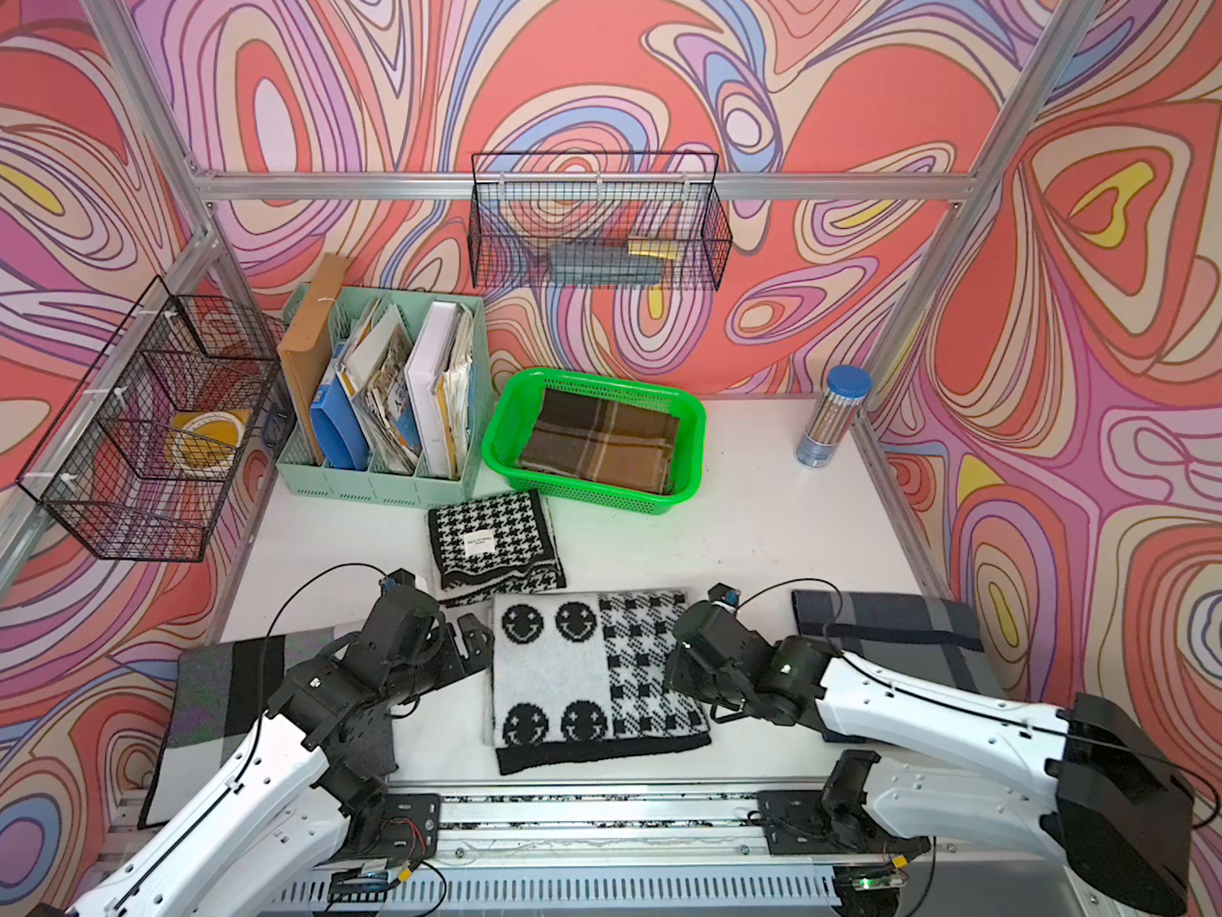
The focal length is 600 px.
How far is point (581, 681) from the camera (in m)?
0.823
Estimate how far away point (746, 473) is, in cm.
111.0
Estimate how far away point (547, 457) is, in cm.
105.4
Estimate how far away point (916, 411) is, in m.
1.095
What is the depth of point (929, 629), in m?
0.893
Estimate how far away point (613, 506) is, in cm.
103.4
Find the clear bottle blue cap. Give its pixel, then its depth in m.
(848, 385), 0.981 m
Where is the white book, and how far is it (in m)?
(440, 365), 0.906 m
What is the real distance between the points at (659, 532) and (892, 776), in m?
0.488
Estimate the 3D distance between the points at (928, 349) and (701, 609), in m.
0.726
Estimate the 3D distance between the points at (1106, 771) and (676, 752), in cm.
44.4
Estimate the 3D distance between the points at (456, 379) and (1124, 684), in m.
0.921
